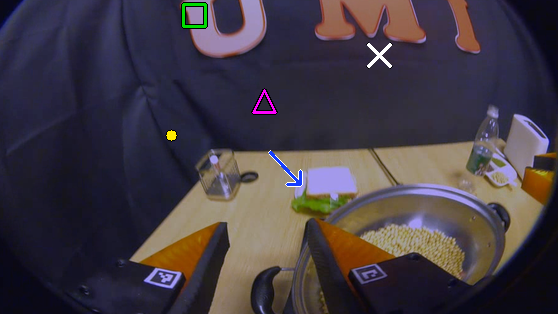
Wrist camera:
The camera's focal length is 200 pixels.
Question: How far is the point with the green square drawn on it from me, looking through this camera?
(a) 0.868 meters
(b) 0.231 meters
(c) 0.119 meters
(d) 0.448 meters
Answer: d

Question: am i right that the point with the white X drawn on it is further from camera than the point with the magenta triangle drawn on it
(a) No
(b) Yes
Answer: a

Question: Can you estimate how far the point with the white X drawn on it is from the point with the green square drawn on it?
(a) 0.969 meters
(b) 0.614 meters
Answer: b

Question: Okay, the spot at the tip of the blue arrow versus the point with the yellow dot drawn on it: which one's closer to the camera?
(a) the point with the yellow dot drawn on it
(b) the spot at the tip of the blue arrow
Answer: b

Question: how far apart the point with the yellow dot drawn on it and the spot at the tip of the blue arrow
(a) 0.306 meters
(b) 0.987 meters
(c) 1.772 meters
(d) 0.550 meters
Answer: d

